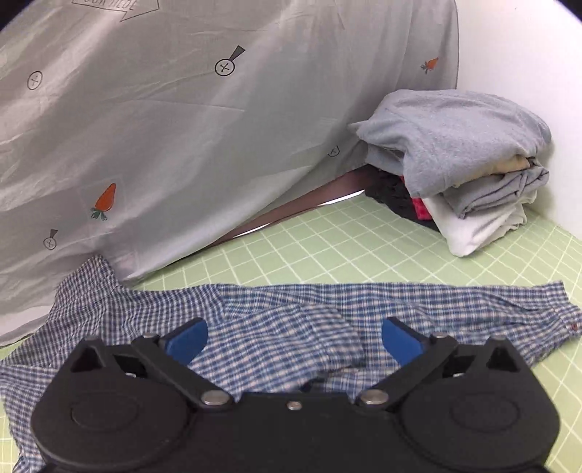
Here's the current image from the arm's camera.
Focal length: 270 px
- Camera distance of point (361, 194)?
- about 55.5 centimetres
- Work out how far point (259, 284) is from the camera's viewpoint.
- about 37.2 centimetres
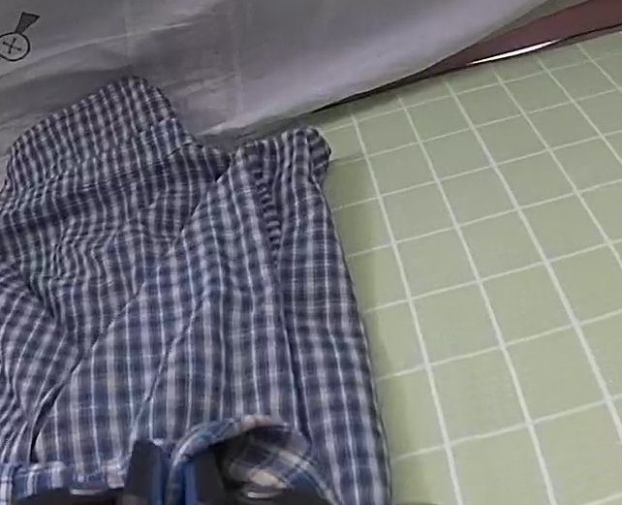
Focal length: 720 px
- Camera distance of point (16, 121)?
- about 53.7 centimetres
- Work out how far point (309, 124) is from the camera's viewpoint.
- about 53.5 centimetres
